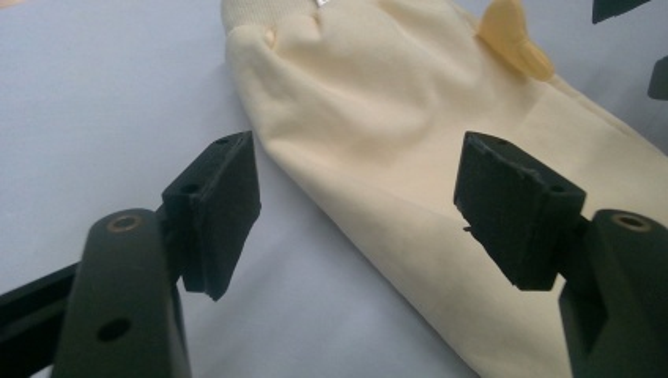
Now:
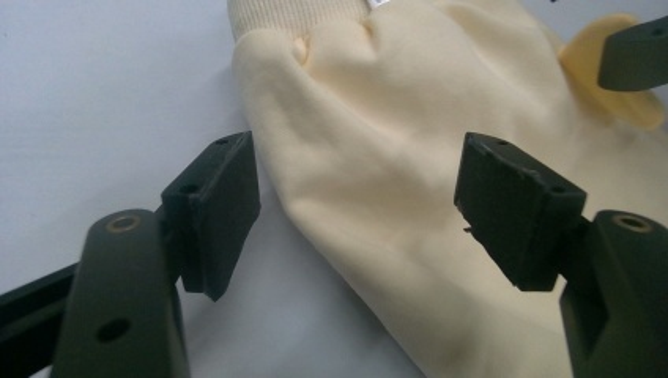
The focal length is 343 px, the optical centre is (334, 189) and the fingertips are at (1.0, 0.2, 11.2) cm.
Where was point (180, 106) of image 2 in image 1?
[188, 92]
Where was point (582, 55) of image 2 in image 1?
[491, 27]
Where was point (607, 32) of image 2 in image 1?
[509, 7]
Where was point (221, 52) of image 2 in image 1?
[218, 52]
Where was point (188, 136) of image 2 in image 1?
[193, 119]
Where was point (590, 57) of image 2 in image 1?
[503, 29]
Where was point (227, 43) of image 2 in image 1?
[222, 44]
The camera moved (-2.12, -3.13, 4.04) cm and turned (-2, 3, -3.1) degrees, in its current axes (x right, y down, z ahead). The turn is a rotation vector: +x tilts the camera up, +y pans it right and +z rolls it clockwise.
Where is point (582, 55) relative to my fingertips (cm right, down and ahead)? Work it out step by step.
Same point in image 1: (491, 27)
Lens distortion: small
With the camera's turn undone = (491, 27) rotated by (2, -3, 3.1) degrees = (481, 24)
Shift in x = 481 - 582 = -101 px
Pixels from centre = 481 - 334 = 147 px
Depth = (focal length * move right - pixels from centre * move ahead) / shift = (343 * (-2.12) - 147 * 4.04) / (-101) = (-727.16 - 593.88) / (-101) = -1321.04 / (-101) = 13.1 cm
Right of the camera ≈ 9.6 cm
Down from the camera ≈ -5.2 cm
From the fingertips = (right, down, depth) - fingertips = (9.6, -5.2, 13.1) - (1.0, 0.2, 11.2) = (8.6, -5.4, 1.9) cm
Between the fingers? no
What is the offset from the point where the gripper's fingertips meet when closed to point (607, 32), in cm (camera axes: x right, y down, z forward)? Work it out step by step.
Same point in image 1: (509, 7)
Lens distortion: small
With the camera's turn undone = (509, 7) rotated by (2, -3, 3.1) degrees = (500, 6)
Shift in x = 500 - 607 = -107 px
Pixels from centre = 500 - 334 = 166 px
Depth = (focal length * move right - pixels from centre * move ahead) / shift = (343 * (-2.12) - 166 * 4.04) / (-107) = (-727.16 - 670.64) / (-107) = -1397.8 / (-107) = 13.1 cm
Right of the camera = (x - centre x) * depth / focal length = (607 - 334) * 13.1 / 343 = 10.4 cm
Down from the camera = (y - centre y) * depth / focal length = (32 - 189) * 13.1 / 343 = -6.0 cm
From the fingertips = (right, down, depth) - fingertips = (10.4, -6.0, 13.1) - (1.0, 0.2, 11.2) = (9.4, -6.2, 1.9) cm
Between the fingers? no
